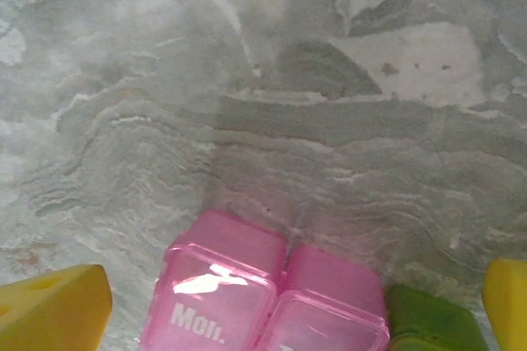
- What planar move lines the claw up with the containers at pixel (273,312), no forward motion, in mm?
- left 6 mm and down 10 mm
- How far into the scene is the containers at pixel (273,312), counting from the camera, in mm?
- 97 mm
